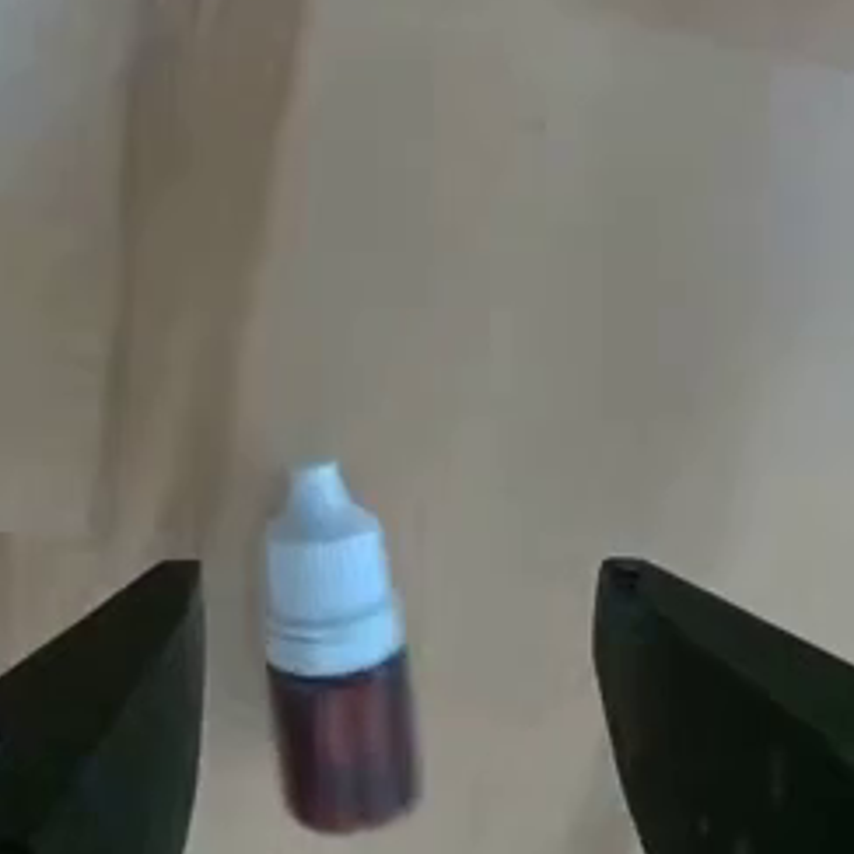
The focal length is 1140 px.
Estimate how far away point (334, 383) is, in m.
0.149
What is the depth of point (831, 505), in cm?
16.5
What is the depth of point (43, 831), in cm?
6.1
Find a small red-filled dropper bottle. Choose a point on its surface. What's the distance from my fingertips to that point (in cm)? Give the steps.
Where the fingertips would meet: at (426, 624), depth ≈ 10.9 cm
Small red-filled dropper bottle: at (334, 603), depth ≈ 14.1 cm
Forward = object depth - fingertip depth = 14.1 - 10.9 = 3.2 cm
Right of the fingertips ≈ -0.8 cm
Down from the fingertips ≈ 0.3 cm
Total distance = √(forward² + right² + down²) = √(3.2² + (-0.8)² + 0.3²) = 3.3 cm
